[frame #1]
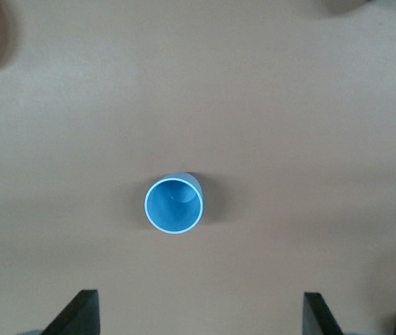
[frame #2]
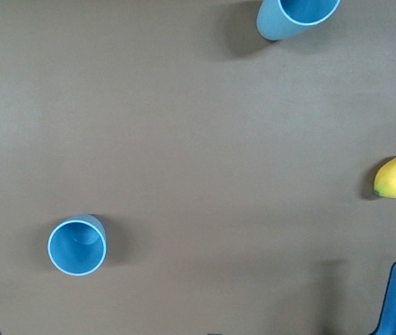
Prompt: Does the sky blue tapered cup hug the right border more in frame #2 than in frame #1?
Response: no

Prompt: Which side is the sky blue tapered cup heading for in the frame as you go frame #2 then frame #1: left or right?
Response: right

